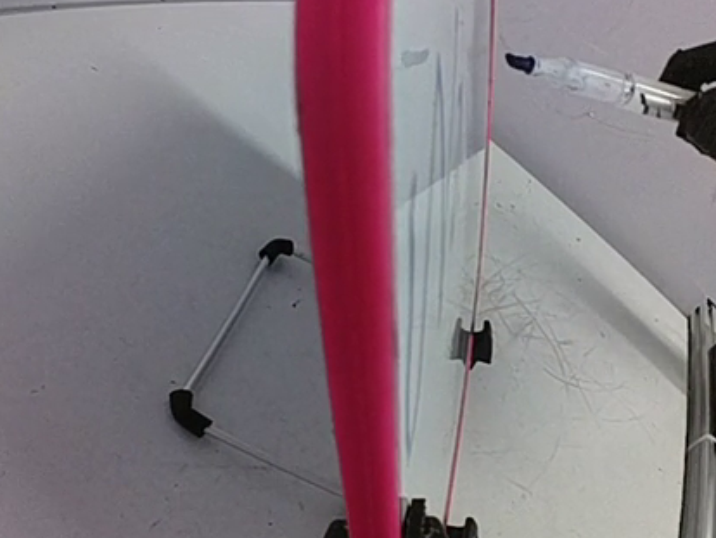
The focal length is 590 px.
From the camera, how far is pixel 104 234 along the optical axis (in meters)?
0.326

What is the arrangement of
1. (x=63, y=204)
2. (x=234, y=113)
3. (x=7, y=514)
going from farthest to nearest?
(x=234, y=113) > (x=63, y=204) > (x=7, y=514)

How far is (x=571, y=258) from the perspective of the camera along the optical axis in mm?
634

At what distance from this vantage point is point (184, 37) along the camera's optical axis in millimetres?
539

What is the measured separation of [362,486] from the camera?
6.3 centimetres

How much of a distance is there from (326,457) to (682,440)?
0.381 meters

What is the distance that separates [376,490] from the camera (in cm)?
6.4

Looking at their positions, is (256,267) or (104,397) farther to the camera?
(256,267)

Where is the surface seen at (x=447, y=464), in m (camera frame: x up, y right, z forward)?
(-0.117, 0.052, 0.335)

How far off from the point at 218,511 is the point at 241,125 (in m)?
0.327

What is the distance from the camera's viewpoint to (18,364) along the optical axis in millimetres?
245

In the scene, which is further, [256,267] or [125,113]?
[125,113]

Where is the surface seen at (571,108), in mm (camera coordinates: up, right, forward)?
(213, 283, 728)

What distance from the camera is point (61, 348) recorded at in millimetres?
263

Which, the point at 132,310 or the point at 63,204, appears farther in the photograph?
the point at 63,204

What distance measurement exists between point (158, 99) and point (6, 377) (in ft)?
0.917

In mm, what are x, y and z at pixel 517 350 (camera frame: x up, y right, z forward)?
(-66, 128, 458)

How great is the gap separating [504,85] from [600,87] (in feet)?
2.226

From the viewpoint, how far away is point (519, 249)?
58.2cm

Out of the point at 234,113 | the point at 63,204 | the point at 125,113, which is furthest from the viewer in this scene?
the point at 234,113

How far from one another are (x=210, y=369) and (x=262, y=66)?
37.6 centimetres

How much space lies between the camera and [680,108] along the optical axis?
0.136 metres

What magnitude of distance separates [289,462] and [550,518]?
18.0cm
